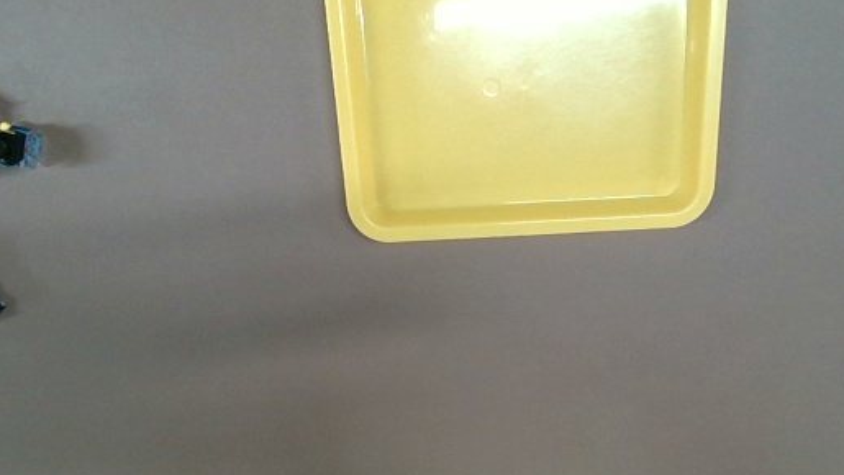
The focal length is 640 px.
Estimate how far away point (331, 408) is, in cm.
67.4
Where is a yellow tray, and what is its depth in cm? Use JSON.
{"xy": [526, 63], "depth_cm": 56.4}
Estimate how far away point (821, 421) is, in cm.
66.4
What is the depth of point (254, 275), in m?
0.63
